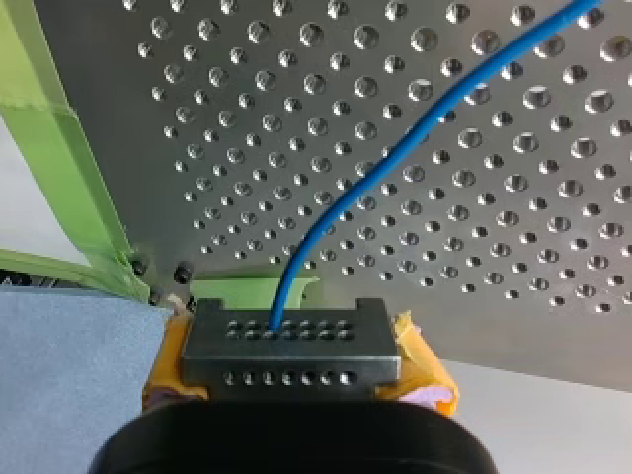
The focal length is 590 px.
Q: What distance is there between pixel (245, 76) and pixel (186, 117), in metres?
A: About 0.041 metres.
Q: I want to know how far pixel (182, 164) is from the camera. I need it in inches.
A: About 11.6 inches.
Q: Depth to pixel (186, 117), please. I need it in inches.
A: About 10.5 inches.
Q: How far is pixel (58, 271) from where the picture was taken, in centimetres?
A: About 40.3 centimetres.
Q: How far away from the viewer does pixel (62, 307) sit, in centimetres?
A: About 41.2 centimetres.
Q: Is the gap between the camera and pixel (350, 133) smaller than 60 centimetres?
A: Yep.
